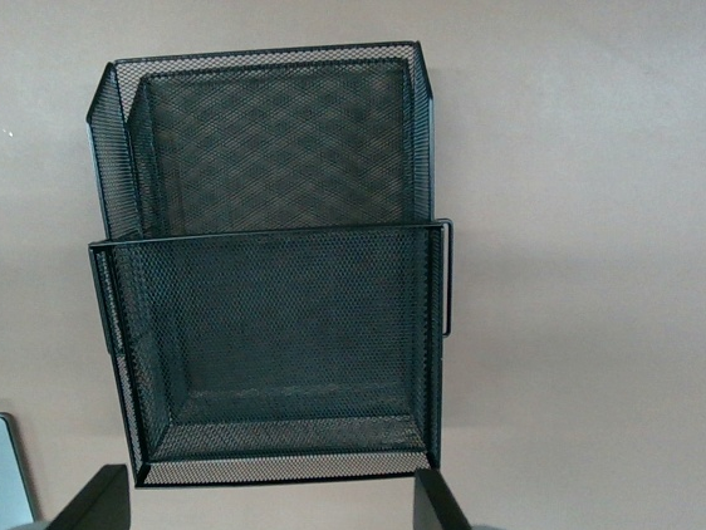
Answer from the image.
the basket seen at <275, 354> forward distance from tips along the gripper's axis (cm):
35.0
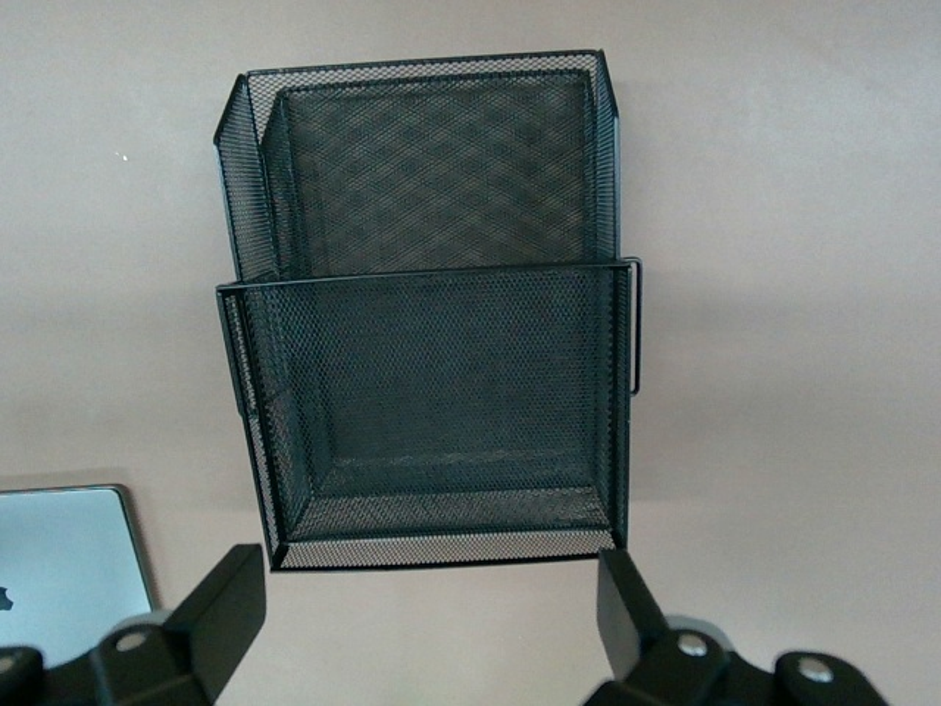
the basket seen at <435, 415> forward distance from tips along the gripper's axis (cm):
35.0
